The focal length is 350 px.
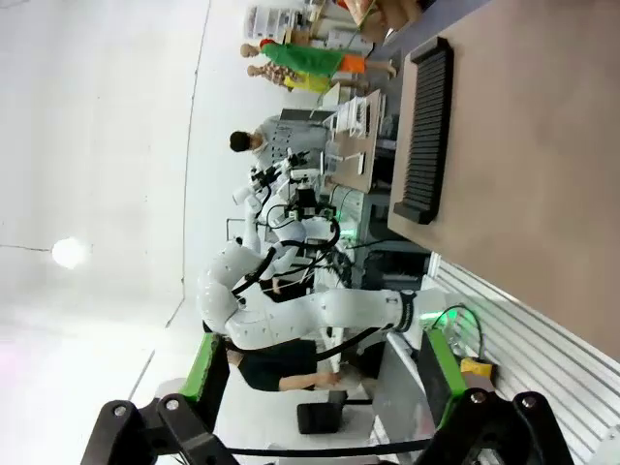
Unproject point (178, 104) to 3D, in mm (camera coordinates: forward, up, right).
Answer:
(4648, 2005, -1968)

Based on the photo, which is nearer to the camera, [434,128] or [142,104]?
[434,128]

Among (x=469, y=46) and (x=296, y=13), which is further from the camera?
(x=296, y=13)

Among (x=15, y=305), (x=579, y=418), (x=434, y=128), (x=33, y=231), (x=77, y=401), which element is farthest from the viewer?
(x=33, y=231)

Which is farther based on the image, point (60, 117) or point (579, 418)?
point (60, 117)

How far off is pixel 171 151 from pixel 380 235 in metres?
3.92

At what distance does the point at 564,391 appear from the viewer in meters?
0.50

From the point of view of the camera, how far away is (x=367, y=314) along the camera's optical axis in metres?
0.95

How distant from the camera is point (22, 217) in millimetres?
4375

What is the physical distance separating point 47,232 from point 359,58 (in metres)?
5.37

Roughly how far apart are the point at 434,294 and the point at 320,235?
1216 millimetres

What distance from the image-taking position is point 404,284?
227.9cm

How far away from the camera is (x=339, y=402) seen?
288.3cm

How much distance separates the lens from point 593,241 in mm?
362

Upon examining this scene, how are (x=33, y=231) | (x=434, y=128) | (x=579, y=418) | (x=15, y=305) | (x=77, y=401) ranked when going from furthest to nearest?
(x=33, y=231) > (x=15, y=305) > (x=77, y=401) > (x=434, y=128) > (x=579, y=418)

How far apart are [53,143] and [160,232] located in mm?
2336

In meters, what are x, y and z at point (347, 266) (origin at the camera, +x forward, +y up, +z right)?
(2.169, -0.170, 0.223)

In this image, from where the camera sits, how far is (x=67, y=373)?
9.868 ft

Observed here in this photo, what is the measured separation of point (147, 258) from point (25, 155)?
9.083ft

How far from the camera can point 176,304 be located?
5225 mm

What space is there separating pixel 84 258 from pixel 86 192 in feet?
3.60

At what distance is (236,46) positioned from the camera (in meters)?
4.56

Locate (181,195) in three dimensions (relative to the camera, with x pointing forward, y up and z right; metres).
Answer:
(5.052, 0.678, -1.985)
